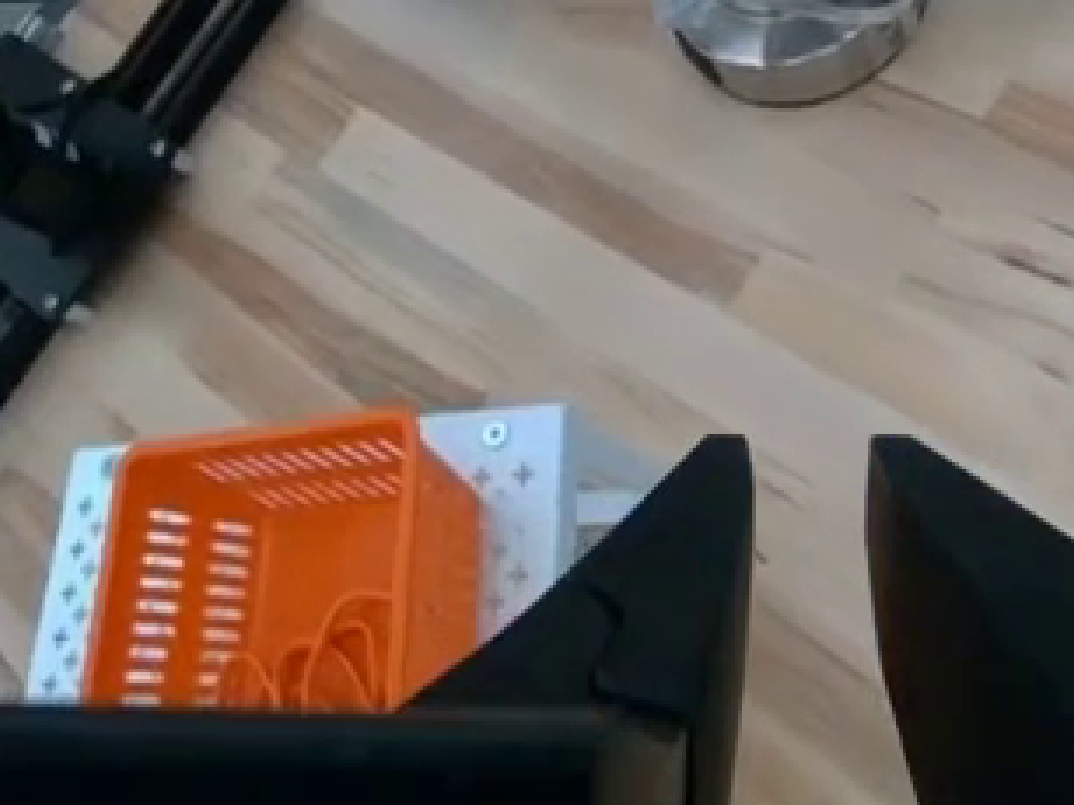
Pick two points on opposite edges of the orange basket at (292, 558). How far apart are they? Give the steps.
Physical size ~ 11.6 cm
Edge pixels: (105, 555), (476, 562)
Size in pixels = sqrt((476 - 105)**2 + (562 - 555)**2) = 371 px
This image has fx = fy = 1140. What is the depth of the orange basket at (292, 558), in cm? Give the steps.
Depth = focal length * physical size / size in pixels = 1140 * 11.6 / 371 = 35.6 cm
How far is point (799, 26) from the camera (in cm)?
51.2
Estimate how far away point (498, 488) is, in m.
0.37
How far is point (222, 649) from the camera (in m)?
0.37
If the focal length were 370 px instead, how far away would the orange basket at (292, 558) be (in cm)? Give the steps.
Depth = focal length * physical size / size in pixels = 370 * 11.6 / 371 = 11.6 cm
